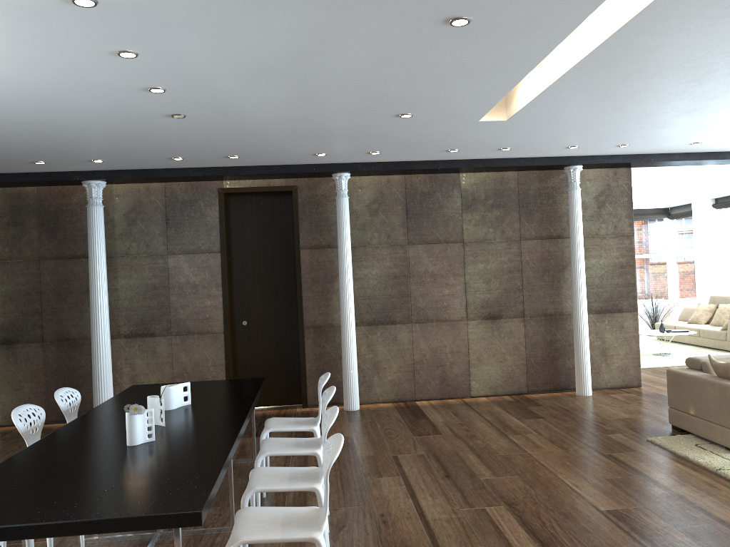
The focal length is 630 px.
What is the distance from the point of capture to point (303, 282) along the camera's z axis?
7.97 meters

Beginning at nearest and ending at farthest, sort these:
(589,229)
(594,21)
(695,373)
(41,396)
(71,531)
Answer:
(71,531) → (594,21) → (695,373) → (41,396) → (589,229)

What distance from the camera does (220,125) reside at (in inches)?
217

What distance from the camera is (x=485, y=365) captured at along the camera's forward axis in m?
8.15

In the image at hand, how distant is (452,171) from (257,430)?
3.91 meters

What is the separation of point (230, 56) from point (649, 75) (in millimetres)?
2995

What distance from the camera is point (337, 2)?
317cm

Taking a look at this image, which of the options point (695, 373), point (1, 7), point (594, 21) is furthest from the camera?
point (695, 373)

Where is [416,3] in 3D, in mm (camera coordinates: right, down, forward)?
(262, -1375, 3225)

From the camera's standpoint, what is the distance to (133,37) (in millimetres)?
3492

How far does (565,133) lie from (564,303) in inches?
101

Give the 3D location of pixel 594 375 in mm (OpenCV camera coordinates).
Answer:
(3003, 1333, 8269)

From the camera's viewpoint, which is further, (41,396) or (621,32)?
(41,396)

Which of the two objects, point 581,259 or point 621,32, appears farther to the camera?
point 581,259

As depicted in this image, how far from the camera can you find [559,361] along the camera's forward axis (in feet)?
27.0

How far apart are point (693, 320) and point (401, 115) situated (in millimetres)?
9719

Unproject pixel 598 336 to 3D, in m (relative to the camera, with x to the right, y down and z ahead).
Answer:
(3.05, 0.83, 8.28)

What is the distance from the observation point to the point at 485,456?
5.55m

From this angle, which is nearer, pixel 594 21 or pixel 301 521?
pixel 301 521

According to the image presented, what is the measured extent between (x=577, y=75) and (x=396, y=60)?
1414mm

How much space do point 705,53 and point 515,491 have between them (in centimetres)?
329

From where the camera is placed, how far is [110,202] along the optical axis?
7.78 meters

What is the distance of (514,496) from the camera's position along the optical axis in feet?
14.8
